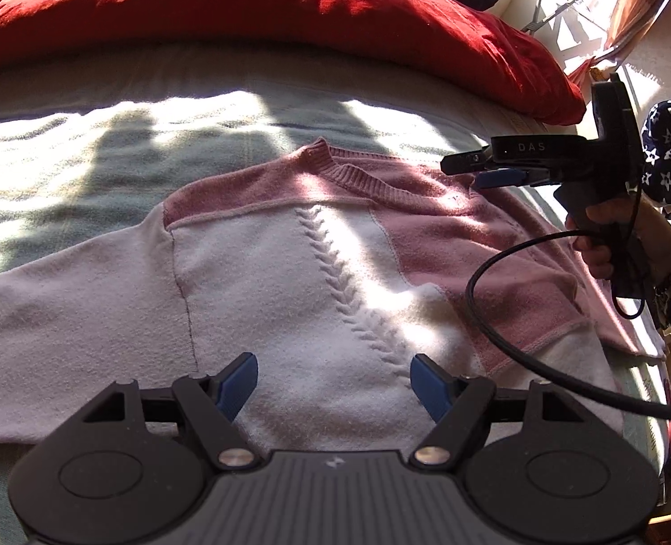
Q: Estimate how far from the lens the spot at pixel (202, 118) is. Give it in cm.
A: 30.4
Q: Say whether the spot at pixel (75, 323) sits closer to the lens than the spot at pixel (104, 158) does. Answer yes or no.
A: yes
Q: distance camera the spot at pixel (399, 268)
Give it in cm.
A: 26.2
